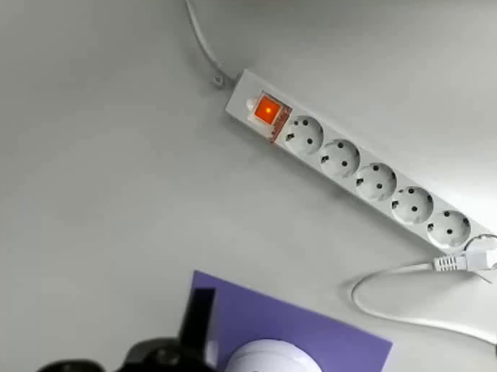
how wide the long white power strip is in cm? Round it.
4

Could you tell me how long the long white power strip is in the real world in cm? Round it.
28

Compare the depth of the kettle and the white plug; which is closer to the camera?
white plug

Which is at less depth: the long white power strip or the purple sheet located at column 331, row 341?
long white power strip

